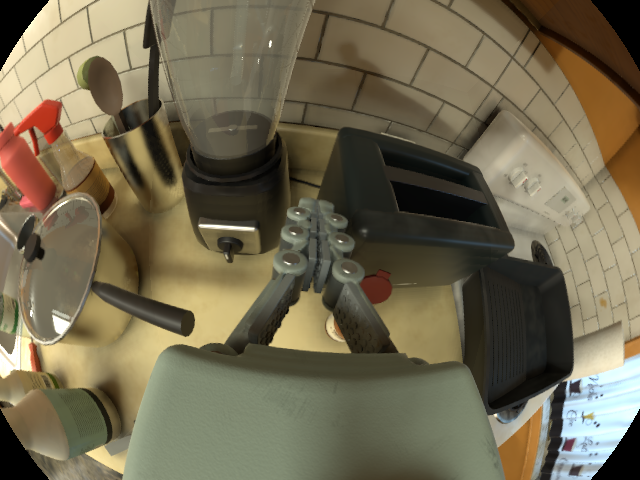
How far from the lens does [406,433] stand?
0.03m

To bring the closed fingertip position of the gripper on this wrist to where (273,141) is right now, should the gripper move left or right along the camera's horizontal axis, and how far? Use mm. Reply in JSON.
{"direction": "left", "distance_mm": 47}

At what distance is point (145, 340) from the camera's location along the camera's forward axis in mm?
222

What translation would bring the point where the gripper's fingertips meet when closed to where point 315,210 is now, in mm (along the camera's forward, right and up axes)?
(-9, 1, 8)

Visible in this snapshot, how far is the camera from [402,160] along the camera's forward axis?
25.1 centimetres

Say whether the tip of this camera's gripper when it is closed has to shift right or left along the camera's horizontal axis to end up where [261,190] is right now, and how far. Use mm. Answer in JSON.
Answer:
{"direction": "left", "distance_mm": 59}

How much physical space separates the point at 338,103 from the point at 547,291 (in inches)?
27.46

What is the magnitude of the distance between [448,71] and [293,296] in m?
0.39

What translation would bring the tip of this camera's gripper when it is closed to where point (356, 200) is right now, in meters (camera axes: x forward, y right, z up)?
(0.035, 0.035, 0.023)

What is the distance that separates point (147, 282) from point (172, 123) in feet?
0.92

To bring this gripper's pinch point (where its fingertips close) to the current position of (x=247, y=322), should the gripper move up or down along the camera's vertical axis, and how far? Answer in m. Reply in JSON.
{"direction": "down", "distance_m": 0.037}

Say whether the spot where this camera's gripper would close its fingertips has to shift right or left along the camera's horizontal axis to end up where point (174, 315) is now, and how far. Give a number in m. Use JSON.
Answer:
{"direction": "left", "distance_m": 0.107}

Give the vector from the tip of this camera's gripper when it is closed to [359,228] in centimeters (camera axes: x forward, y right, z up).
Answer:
(2.2, 3.5, -0.2)

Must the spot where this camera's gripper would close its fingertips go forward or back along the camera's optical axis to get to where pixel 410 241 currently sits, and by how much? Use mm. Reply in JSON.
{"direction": "forward", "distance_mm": 30}

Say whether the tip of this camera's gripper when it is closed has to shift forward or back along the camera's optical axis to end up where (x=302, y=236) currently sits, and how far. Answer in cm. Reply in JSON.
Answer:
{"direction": "back", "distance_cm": 4.1}

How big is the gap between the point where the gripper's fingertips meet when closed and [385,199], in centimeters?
7.8

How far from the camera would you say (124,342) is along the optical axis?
0.681ft

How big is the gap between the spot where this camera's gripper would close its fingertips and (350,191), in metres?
0.06

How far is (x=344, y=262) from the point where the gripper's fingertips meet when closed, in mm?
58

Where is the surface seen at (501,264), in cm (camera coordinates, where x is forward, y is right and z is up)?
(33.0, 36.5, -4.9)
